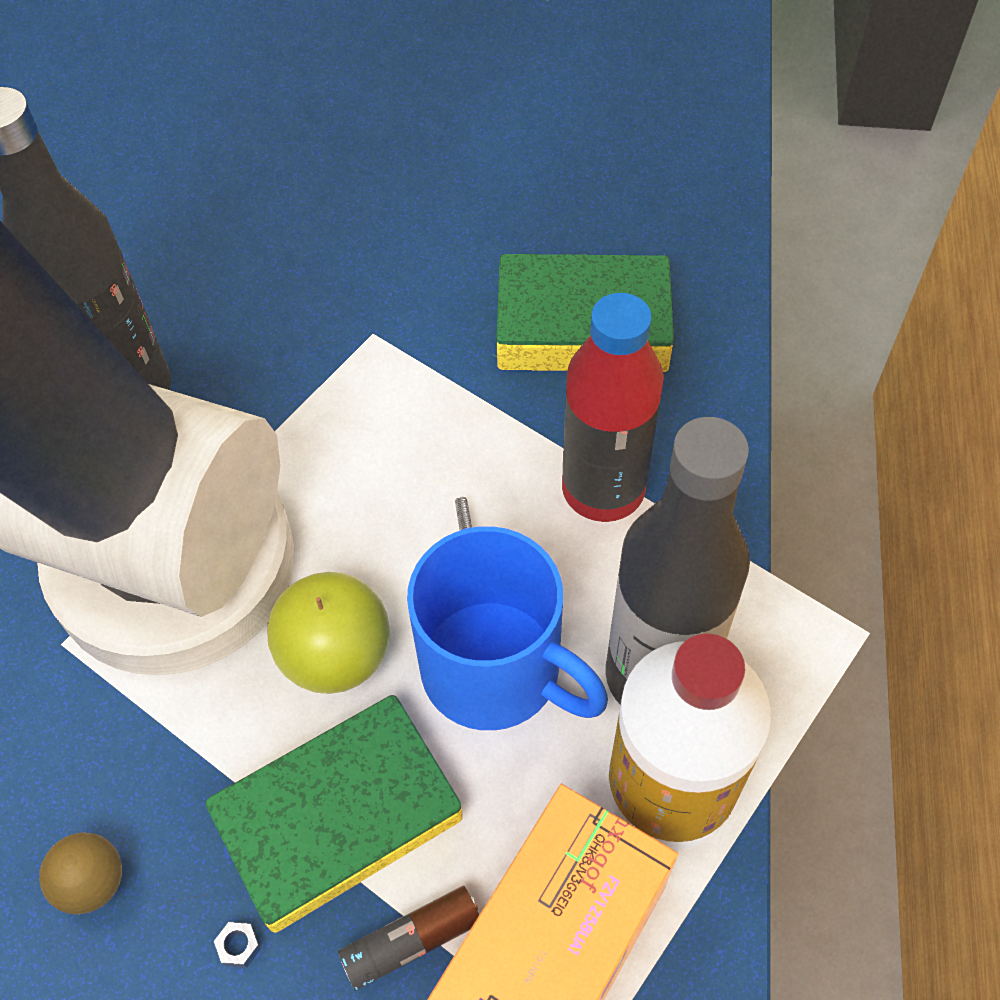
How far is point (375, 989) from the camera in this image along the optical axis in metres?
0.613

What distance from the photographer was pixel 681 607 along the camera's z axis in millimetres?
561

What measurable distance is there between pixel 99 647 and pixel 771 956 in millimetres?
999

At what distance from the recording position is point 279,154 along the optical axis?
0.915 metres

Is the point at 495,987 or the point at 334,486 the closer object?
the point at 495,987

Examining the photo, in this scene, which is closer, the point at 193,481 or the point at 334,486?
the point at 193,481

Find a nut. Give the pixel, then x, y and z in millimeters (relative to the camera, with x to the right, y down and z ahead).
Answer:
(226, 938), at (-138, 221, 619)

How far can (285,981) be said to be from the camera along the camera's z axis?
0.615 meters

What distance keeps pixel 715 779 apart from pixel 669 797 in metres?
0.034

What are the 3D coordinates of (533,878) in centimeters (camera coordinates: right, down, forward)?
(1.5, 17.4, 56.7)

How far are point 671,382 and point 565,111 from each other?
263 millimetres

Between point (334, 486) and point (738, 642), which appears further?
point (334, 486)

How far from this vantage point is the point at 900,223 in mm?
1972

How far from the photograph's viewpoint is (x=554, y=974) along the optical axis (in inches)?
21.47

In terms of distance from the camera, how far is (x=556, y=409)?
79.2cm

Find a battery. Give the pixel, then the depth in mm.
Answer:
[409, 937], 605 mm

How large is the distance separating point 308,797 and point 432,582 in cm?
12.9

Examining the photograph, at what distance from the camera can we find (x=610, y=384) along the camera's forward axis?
0.640 meters

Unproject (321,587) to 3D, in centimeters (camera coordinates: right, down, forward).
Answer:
(-9.6, 4.7, 66.1)
